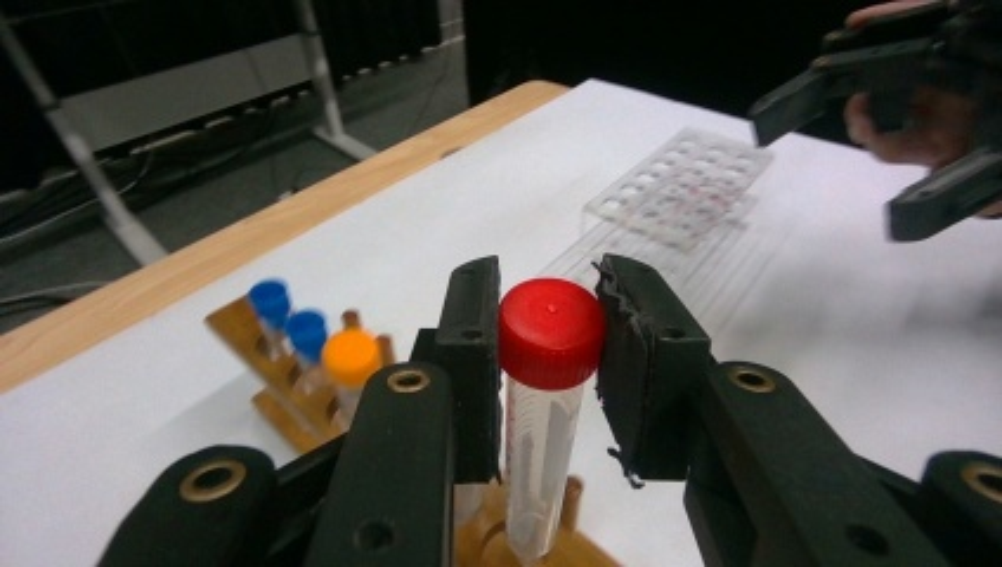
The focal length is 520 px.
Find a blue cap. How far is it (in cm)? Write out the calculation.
Pixel: (303, 327)
Opposite edges: (293, 345), (325, 325)
Size in the image = sqrt((325 - 293)^2 + (345 - 325)^2) = 38 px
Physical size ≈ 1.5 cm
Depth = focal length * physical size / size in the image = 520 * 1.5 / 38 = 20.5 cm
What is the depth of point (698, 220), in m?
0.345
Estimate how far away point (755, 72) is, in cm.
97.3
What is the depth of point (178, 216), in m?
1.615
